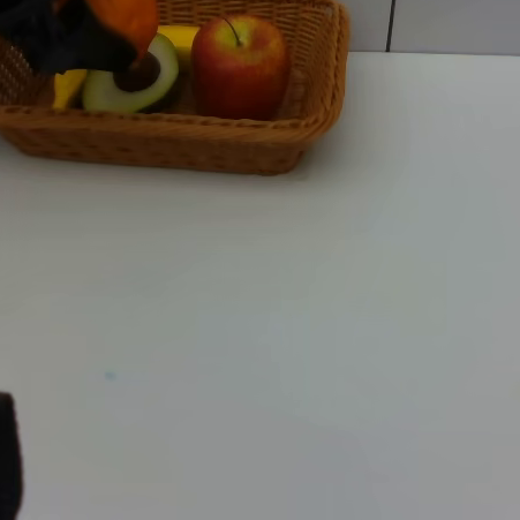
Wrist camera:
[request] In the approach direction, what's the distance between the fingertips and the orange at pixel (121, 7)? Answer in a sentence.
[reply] Measured along the approach axis, the fingertips are short of the orange at pixel (121, 7) by 409 millimetres.
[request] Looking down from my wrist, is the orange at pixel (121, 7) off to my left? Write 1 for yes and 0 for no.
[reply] 1
